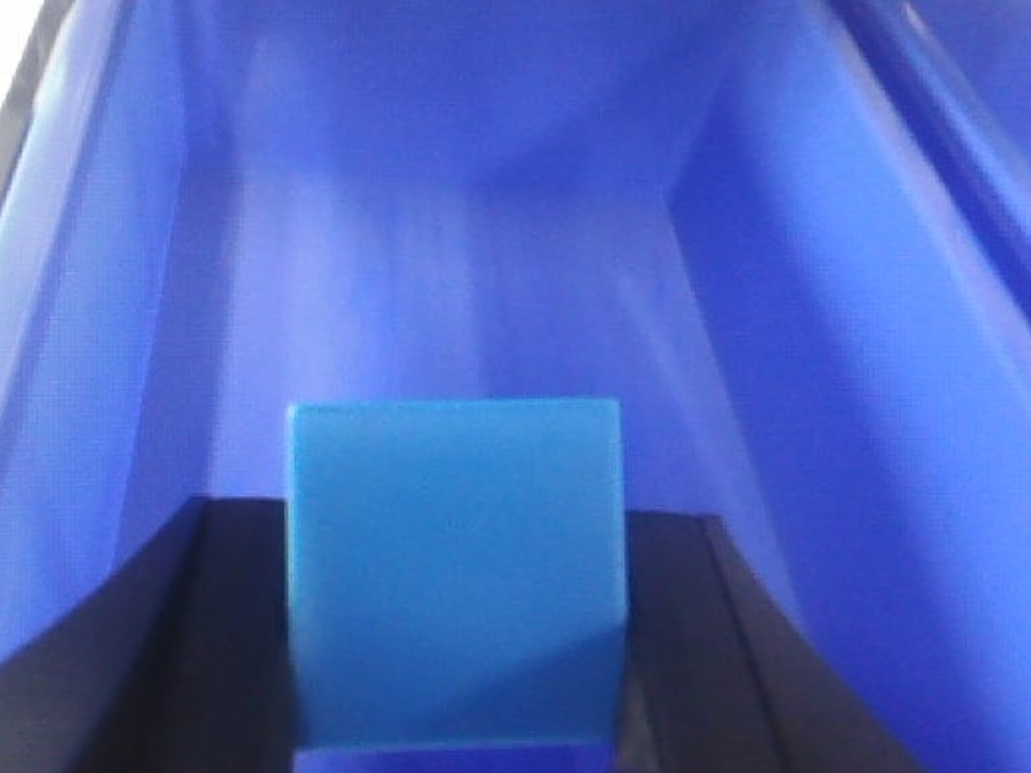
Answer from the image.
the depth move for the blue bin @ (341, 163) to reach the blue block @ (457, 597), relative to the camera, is closer
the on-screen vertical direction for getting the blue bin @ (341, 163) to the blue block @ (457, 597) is down
